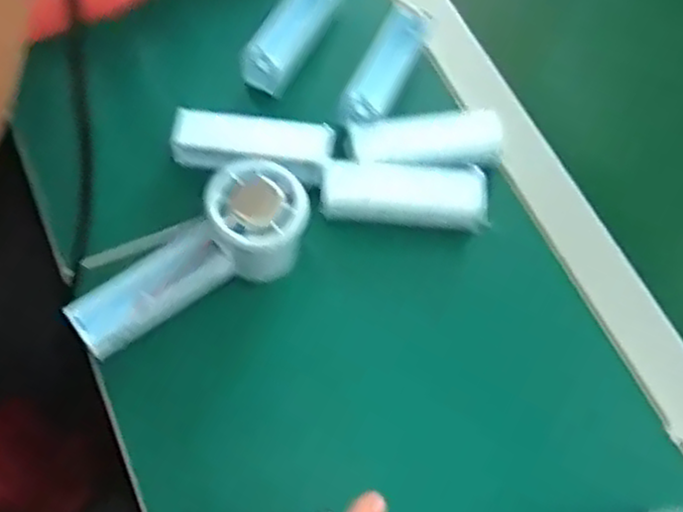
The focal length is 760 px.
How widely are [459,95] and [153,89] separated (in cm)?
24.6

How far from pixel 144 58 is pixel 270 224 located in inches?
9.85

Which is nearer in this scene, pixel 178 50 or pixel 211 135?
pixel 211 135

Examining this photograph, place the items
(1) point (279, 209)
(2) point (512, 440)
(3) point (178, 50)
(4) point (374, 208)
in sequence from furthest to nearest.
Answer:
(3) point (178, 50) → (2) point (512, 440) → (4) point (374, 208) → (1) point (279, 209)

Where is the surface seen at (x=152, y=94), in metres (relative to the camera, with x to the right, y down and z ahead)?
(-0.155, -0.132, 0.608)

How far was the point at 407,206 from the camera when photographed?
487 millimetres

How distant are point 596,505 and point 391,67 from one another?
1.054 feet

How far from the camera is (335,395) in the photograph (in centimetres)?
55.8

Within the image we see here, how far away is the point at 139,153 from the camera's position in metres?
0.620

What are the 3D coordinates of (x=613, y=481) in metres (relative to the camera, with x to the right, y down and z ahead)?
(0.176, 0.147, 0.506)

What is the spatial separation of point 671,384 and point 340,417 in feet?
0.733

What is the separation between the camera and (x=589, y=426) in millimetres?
523

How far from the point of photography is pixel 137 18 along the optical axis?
59.4 cm

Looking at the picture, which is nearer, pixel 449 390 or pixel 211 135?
pixel 211 135

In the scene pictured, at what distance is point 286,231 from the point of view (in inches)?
17.24

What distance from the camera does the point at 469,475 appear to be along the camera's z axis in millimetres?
541

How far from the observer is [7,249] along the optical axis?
0.592m

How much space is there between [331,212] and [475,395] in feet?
0.576

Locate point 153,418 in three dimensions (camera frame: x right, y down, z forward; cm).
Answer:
(-13.2, 11.4, 52.4)

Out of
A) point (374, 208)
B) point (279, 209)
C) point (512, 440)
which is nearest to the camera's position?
point (279, 209)

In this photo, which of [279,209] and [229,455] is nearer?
[279,209]

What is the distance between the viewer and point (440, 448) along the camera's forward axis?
550 mm

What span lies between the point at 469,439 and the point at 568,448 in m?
0.067
